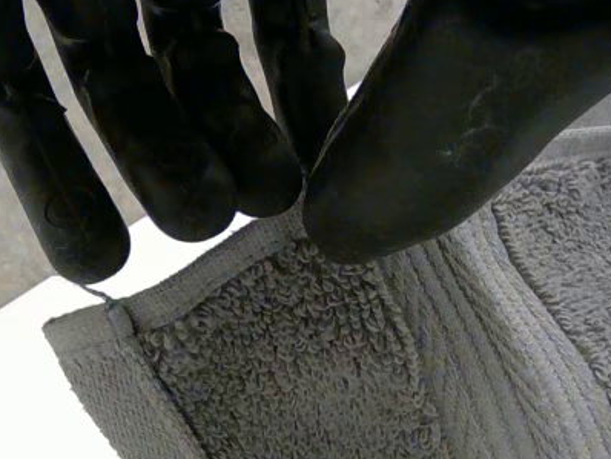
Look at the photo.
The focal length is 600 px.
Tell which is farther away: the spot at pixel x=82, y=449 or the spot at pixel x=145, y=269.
The spot at pixel x=145, y=269
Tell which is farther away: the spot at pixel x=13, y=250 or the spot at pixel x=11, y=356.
The spot at pixel x=13, y=250
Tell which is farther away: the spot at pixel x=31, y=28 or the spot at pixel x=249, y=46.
The spot at pixel x=249, y=46
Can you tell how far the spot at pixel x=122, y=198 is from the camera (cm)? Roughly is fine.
68 cm
